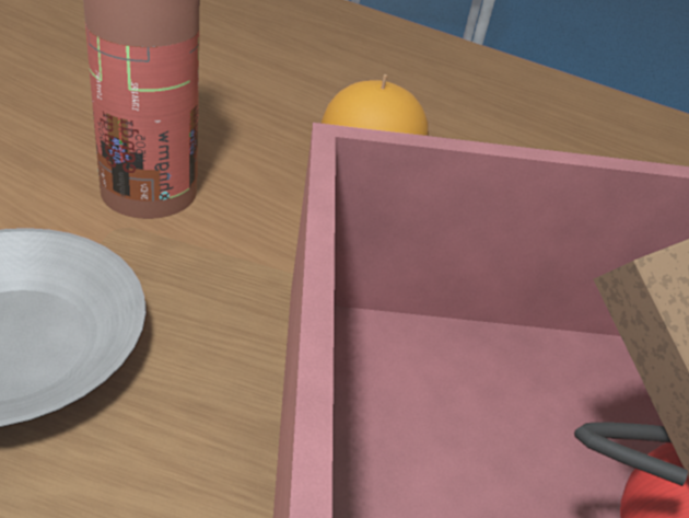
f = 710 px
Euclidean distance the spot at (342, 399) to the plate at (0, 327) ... 19.1 centimetres
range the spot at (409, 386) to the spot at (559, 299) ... 11.0 centimetres
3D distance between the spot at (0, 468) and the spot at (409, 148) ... 25.0 centimetres
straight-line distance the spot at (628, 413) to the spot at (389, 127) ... 23.7 centimetres
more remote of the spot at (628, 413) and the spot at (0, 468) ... the spot at (628, 413)
